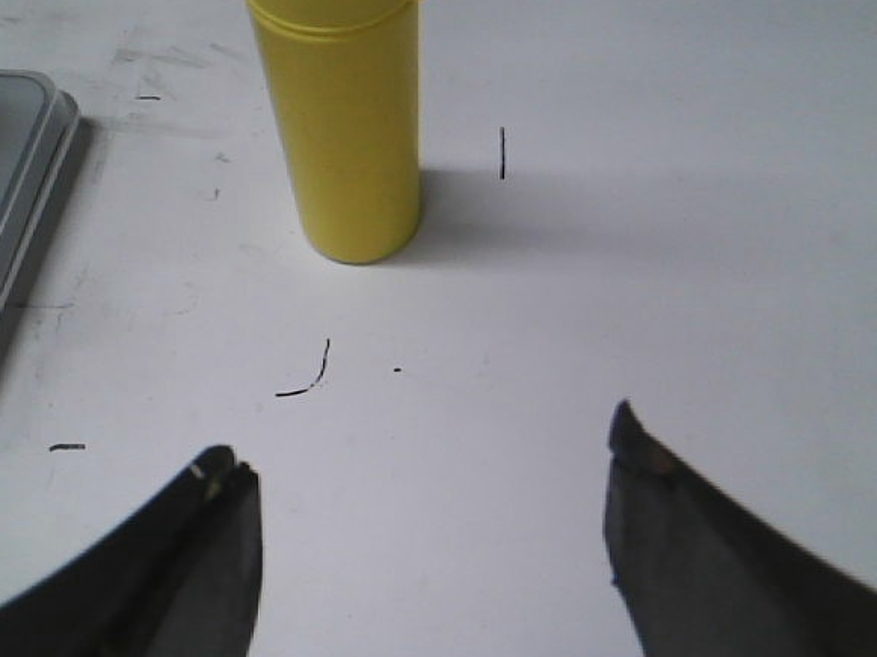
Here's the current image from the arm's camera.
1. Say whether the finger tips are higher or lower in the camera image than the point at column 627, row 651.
Higher.
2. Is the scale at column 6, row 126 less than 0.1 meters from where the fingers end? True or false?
False.
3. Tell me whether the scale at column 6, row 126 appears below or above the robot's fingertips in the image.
Above.
